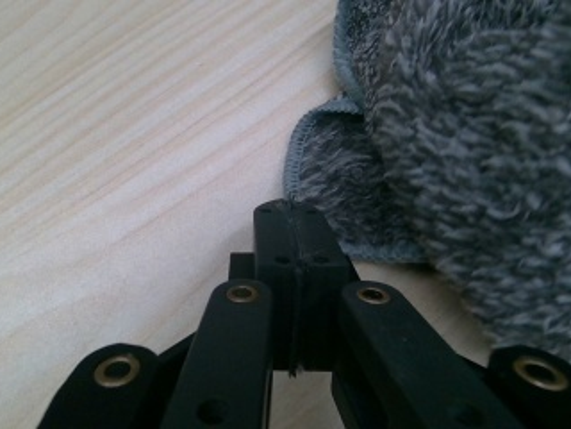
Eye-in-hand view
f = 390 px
Is the point at (148, 131) in front of the point at (475, 379), as seen from the camera?
A. No
B. Yes
Answer: A.
What's the camera-distance offset of the point at (377, 136) beyond the point at (388, 292)?
A. 2.7 centimetres
B. 1.4 centimetres
Answer: A.
i need the depth for the point at (488, 328)
A. 9.0 centimetres
B. 4.6 centimetres
C. 17.9 centimetres
D. 2.3 centimetres
Answer: A.
Please report the distance between the lens and the point at (509, 285).
A. 9.0 centimetres
B. 68.6 centimetres
C. 17.7 centimetres
D. 34.8 centimetres
Answer: A.
Quick one: depth of the point at (463, 338)?
A. 6.2 centimetres
B. 9.3 centimetres
C. 2.8 centimetres
D. 4.2 centimetres
Answer: B.
Estimate the real-world distance between the point at (388, 292) and the point at (475, 379).
A. 3.9 centimetres
B. 2.2 centimetres
Answer: B.
